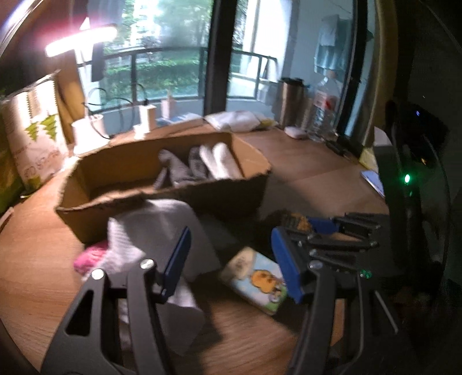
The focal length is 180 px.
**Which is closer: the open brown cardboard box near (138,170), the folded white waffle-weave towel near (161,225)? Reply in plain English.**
Pretty sure it's the folded white waffle-weave towel.

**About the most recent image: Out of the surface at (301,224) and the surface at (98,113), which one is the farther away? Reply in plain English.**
The surface at (98,113) lies farther out.

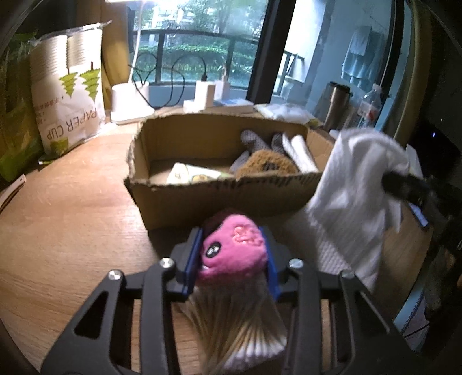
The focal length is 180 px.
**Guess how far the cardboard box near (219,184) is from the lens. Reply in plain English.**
I'd say 0.125 m.

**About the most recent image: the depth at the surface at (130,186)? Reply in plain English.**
Approximately 0.110 m.

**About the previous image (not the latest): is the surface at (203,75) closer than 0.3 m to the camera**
no

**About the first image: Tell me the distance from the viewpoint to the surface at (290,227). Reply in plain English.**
About 0.186 m.

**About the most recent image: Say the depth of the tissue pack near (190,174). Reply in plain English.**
0.177 m, roughly.

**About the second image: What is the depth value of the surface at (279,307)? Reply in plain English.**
Looks like 0.120 m.

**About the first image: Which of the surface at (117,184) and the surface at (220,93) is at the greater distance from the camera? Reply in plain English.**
The surface at (220,93), I'd say.

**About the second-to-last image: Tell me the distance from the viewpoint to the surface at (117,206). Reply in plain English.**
It's roughly 0.141 m from the lens.

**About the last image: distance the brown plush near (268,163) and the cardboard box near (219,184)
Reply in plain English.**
Just about 0.089 m.

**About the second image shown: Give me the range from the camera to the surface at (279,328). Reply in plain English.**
About 0.089 m.

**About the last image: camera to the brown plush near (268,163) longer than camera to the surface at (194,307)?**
yes

